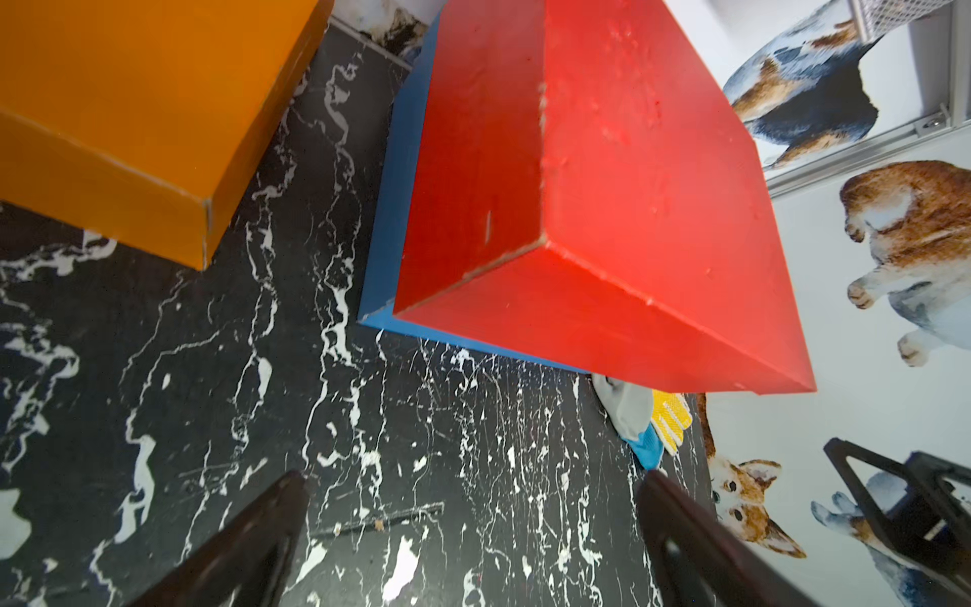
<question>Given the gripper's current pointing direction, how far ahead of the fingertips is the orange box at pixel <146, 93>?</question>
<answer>Approximately 10.9 centimetres</answer>
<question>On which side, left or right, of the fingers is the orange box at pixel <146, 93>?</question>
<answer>Left</answer>
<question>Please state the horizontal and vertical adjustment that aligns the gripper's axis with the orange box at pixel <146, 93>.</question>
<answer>14.5 centimetres to the left, then 9.6 centimetres up</answer>
